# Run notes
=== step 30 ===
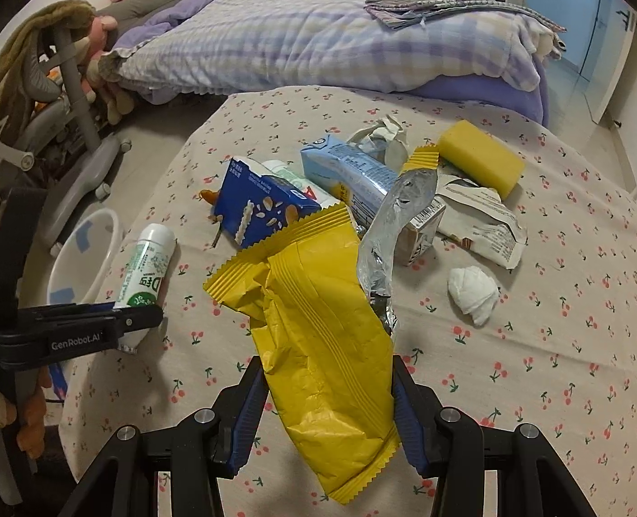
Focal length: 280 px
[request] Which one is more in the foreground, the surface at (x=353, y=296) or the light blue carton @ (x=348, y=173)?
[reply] surface at (x=353, y=296)
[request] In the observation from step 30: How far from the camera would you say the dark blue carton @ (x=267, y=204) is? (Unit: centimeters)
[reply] 19.5
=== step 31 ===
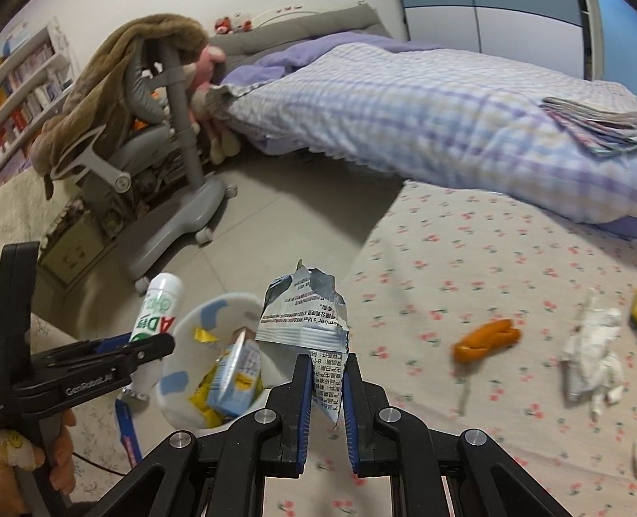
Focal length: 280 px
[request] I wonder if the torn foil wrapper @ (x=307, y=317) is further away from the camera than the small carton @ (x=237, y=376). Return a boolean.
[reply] false
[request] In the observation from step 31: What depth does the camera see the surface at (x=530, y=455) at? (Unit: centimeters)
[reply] 12.4
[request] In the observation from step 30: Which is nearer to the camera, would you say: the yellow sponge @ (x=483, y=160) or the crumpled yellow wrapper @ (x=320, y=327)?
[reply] crumpled yellow wrapper
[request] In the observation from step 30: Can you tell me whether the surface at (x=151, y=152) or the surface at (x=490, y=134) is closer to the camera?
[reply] surface at (x=490, y=134)
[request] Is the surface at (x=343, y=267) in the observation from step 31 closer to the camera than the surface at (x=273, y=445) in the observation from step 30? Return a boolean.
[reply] false
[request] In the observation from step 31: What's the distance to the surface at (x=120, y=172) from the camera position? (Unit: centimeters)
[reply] 69.1
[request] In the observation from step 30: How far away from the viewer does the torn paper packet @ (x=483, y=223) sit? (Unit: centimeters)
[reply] 20.4
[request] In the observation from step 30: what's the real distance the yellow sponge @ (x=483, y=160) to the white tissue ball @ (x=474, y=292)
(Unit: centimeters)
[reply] 13.7
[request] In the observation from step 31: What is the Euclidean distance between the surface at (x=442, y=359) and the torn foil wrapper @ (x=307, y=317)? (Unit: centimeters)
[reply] 14.6
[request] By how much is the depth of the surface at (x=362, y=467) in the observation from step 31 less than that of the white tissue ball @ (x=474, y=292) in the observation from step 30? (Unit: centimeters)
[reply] 11.4
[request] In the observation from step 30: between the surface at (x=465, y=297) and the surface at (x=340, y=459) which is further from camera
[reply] surface at (x=465, y=297)
